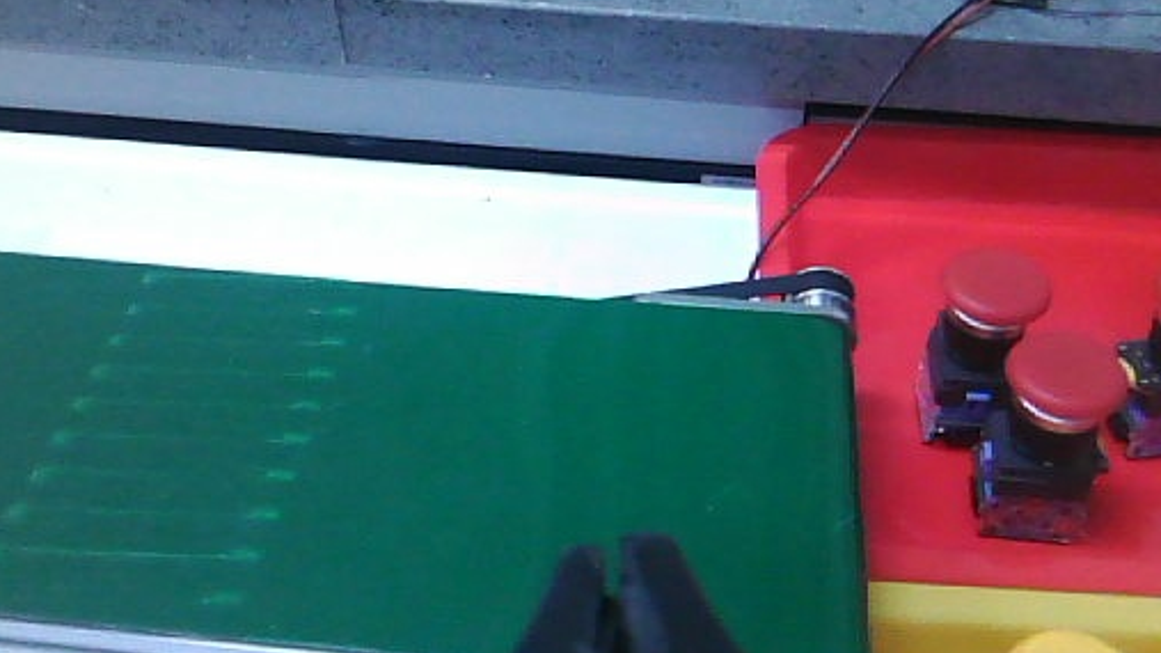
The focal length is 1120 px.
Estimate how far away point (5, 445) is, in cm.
35.5
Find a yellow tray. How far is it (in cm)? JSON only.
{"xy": [942, 635], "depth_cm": 35.9}
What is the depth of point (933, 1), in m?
0.508
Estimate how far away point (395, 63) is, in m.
0.534
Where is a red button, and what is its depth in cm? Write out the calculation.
Pixel: (997, 289)
Endpoints: (944, 288), (1049, 288)
Apparent size = 1049 - 944 = 105 px
Actual size: about 3.6 cm
Distance from the camera = focal length * actual size / apparent size = 1120 * 3.6 / 105 = 38.4 cm
